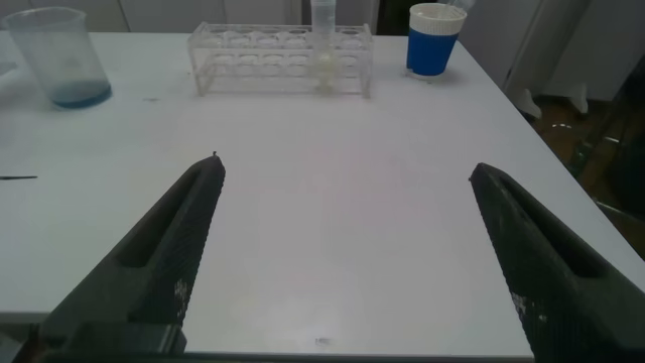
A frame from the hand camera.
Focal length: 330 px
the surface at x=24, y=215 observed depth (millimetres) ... 292
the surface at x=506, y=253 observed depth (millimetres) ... 98
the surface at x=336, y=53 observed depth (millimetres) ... 432
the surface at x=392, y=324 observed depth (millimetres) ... 222
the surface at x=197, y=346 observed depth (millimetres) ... 211
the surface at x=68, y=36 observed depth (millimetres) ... 378
